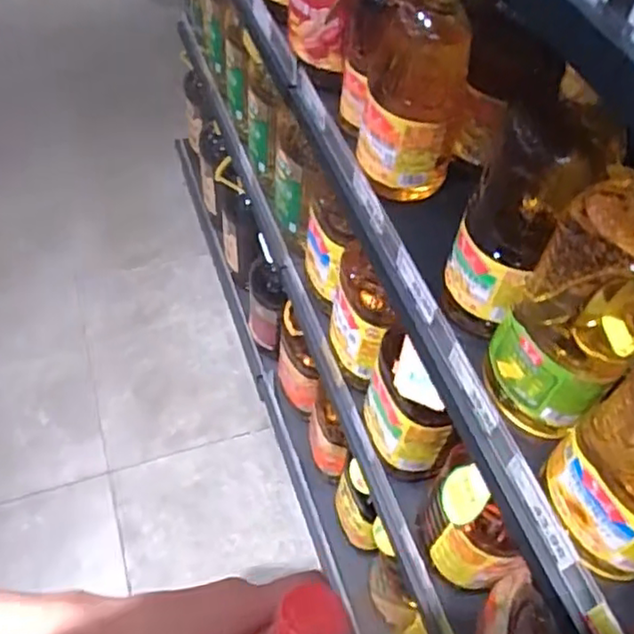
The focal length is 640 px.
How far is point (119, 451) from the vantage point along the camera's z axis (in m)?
1.485

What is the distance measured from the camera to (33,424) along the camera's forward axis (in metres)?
1.516

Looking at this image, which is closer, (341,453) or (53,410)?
(341,453)

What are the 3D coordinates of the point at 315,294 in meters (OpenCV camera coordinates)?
(-0.003, -0.040, 1.159)

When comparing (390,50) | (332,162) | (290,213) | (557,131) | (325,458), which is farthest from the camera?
(325,458)

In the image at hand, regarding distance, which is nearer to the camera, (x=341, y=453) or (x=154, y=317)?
(x=341, y=453)

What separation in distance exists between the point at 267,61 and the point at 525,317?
0.735 metres

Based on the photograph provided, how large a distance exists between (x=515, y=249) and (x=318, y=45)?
1.393ft

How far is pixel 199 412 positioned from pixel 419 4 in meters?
1.097

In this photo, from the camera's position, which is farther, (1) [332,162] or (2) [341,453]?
(2) [341,453]

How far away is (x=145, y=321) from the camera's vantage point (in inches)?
64.71

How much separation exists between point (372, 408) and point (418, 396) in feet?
0.510

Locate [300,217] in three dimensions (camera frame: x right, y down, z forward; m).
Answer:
(-0.030, -0.177, 1.143)

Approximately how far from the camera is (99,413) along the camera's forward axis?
4.988 feet

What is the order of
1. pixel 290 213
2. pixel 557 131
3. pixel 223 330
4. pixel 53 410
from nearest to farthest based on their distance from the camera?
1. pixel 557 131
2. pixel 290 213
3. pixel 53 410
4. pixel 223 330

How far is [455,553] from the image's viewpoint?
798 millimetres

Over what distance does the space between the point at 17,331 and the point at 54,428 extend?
334 millimetres

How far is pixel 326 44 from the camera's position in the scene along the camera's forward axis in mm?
825

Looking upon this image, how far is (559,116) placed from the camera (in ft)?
1.661

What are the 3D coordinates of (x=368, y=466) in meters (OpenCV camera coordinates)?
(0.083, 0.240, 1.031)

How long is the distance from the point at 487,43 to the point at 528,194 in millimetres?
266

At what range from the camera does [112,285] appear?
5.720 ft

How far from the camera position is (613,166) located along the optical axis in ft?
1.552
